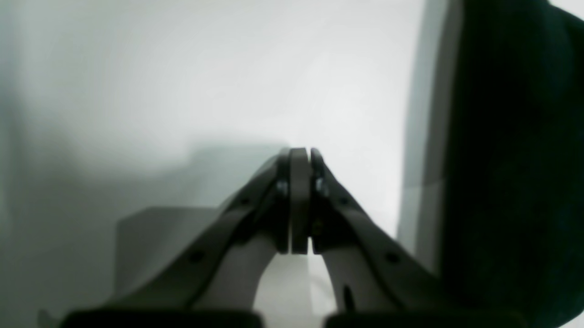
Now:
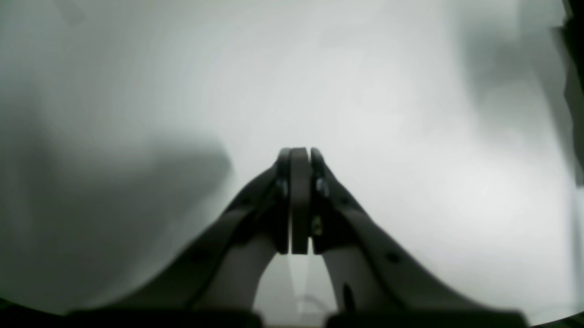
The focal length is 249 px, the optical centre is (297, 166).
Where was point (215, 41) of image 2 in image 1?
[69, 99]
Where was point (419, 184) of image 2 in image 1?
hidden
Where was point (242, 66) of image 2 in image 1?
[117, 141]
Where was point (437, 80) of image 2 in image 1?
[403, 165]
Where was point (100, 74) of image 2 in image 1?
out of view
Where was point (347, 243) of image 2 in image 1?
on the gripper
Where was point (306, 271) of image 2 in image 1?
out of view
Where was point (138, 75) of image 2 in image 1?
out of view
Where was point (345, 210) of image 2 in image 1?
on the gripper
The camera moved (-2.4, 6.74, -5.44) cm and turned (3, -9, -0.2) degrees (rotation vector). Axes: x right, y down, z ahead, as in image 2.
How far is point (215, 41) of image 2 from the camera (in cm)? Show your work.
Same point in image 1: (69, 99)
Lens distortion: small
Without the rotation = (69, 99) rotated by (-3, 9, 0.2) degrees = (135, 119)
Parallax in x = 135 − 215 = -80 px
Pixels from centre = 135 − 297 = -162 px
Depth = (focal length × move right − pixels from centre × move ahead) ÷ parallax = (249 × (-2.4) − (-162) × (-5.44)) ÷ (-80) = (-597.6 − 881.28) ÷ (-80) = -1478.88 ÷ (-80) = 18.5 cm
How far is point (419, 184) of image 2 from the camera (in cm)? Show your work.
Same point in image 1: hidden, so can't triangulate
Estimated depth ≈ 17.6 cm
